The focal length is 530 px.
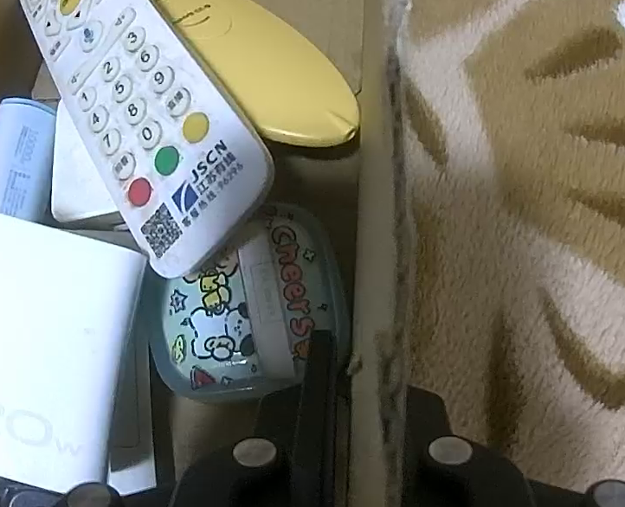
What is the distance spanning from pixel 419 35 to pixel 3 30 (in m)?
0.164

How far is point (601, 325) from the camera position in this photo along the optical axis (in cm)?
15.8

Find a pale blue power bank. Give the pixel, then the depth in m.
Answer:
(16,163), 0.157 m

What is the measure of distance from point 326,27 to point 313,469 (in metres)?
0.165

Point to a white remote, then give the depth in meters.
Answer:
(142, 86), 0.137 meters

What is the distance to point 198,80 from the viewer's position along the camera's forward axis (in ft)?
0.423

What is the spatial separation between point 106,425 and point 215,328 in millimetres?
39

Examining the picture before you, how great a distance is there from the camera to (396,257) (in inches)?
2.53

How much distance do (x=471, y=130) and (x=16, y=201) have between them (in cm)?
15.8

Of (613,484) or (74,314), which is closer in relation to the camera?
(613,484)

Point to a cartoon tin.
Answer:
(254,302)

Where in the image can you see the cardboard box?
(379, 154)

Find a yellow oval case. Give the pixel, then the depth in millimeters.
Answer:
[254,60], 161 millimeters

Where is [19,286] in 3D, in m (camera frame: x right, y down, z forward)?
(-0.071, 0.009, 0.115)

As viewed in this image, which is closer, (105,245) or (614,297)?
(105,245)

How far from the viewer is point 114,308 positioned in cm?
12.3

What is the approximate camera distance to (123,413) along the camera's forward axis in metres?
0.139

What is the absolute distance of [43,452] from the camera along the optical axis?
0.109 metres

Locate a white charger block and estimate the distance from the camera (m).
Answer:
(29,344), 0.113 m

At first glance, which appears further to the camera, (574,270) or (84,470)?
(574,270)

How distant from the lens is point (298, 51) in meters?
0.165

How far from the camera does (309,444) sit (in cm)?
8.6

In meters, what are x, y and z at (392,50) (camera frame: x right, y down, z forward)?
(0.011, -0.028, 0.069)
